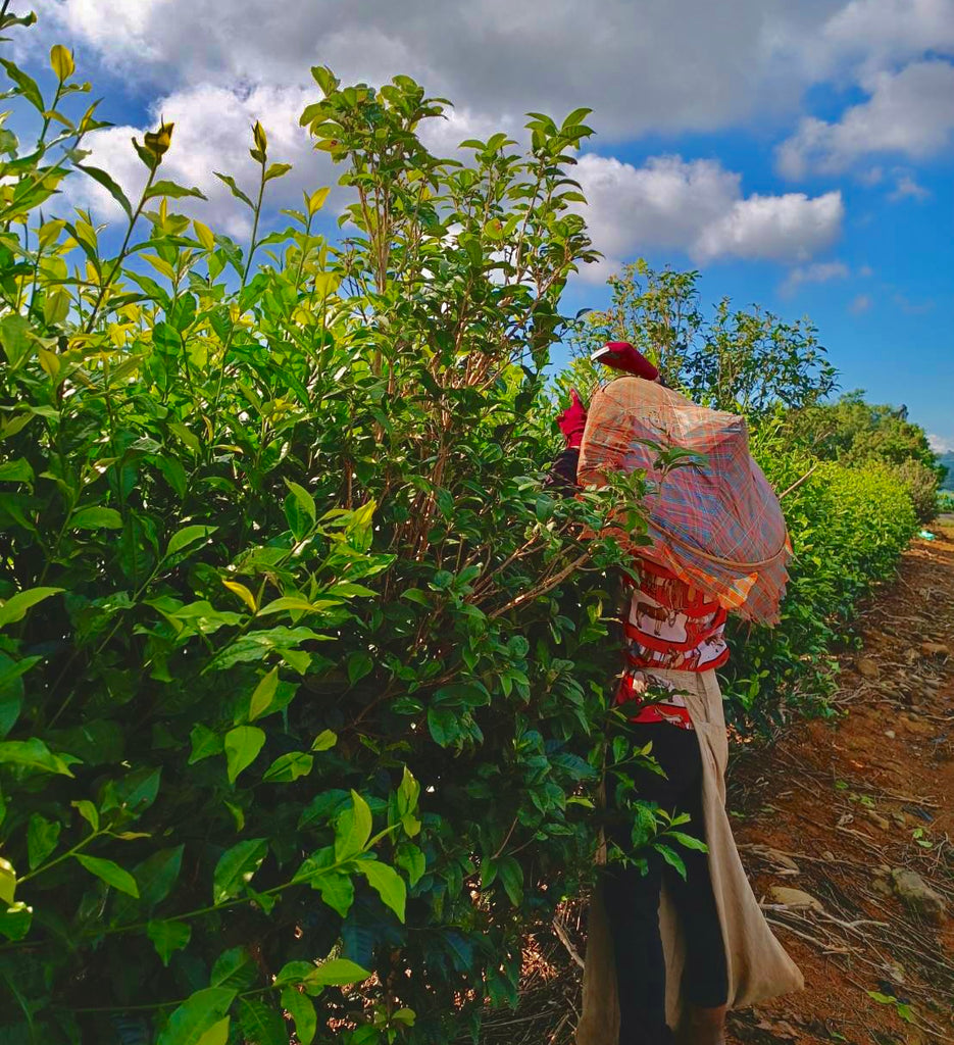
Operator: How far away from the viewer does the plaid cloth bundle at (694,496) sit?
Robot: approx. 2.08 m
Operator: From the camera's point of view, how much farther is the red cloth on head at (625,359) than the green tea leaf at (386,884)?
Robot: approx. 0.95 m
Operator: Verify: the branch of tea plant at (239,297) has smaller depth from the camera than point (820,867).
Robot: yes
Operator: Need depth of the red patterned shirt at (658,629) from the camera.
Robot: approx. 2.20 m
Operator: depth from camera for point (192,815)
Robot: approx. 1.37 m
